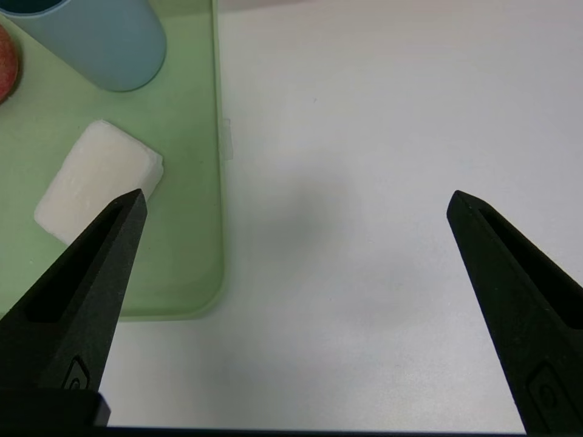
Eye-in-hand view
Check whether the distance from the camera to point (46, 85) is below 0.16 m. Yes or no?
No.
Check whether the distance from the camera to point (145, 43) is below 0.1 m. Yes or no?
No.
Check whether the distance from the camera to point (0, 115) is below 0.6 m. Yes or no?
Yes.
